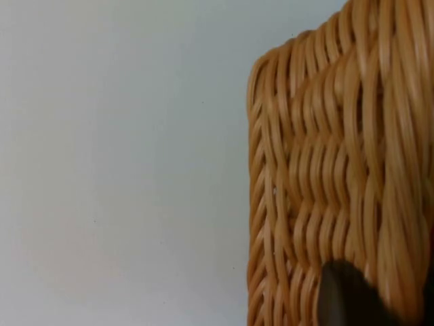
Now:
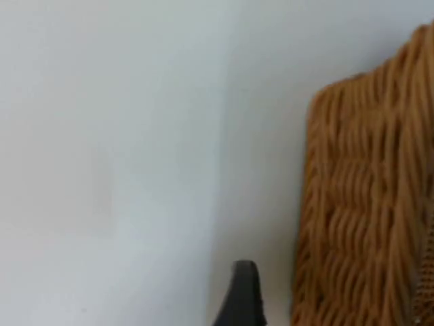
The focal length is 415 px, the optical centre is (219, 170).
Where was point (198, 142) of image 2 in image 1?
[126, 286]
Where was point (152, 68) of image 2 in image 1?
[89, 242]
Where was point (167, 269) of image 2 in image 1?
out of view
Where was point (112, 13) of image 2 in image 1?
[60, 214]
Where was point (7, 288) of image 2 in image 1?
out of view
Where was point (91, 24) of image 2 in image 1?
[46, 223]
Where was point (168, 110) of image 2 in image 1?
[102, 267]
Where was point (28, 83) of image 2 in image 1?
[5, 266]
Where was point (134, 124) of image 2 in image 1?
[76, 280]
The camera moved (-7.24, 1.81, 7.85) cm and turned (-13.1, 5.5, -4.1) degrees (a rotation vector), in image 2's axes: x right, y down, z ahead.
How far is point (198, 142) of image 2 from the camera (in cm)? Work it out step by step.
Same point in image 1: (126, 286)
Lens distortion: small
With the camera's turn undone = (126, 286) rotated by (13.1, -5.5, 4.1) degrees = (82, 182)
Shift in x = 82 - 198 = -116 px
Pixels from centre = 82 - 219 = -137 px
Depth = (focal length * move right - pixels from centre * move ahead) / shift = (415 * (-7.24) - (-137) * 7.85) / (-116) = (-3004.6 - (-1075.45)) / (-116) = -1929.15 / (-116) = 16.6 cm
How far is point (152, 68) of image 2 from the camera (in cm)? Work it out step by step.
Same point in image 1: (89, 242)
Lens distortion: small
With the camera's turn undone = (89, 242) rotated by (13.1, -5.5, 4.1) degrees = (44, 136)
Shift in x = 44 - 152 = -108 px
Pixels from centre = 44 - 219 = -175 px
Depth = (focal length * move right - pixels from centre * move ahead) / shift = (415 * (-7.24) - (-175) * 7.85) / (-108) = (-3004.6 - (-1373.75)) / (-108) = -1630.85 / (-108) = 15.1 cm
